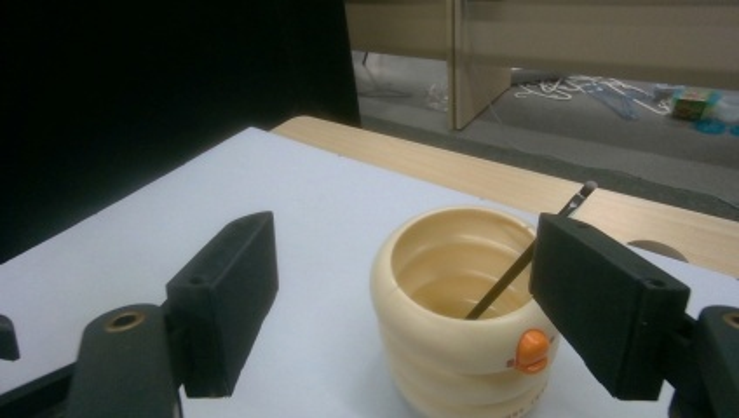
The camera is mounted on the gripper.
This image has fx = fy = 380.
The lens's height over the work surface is 0.25 m.
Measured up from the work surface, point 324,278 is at 0.00 m.
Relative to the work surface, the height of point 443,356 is 0.08 m.
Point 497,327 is 0.10 m above the work surface.
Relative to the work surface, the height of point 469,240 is 0.07 m.
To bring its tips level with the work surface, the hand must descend 0.17 m.
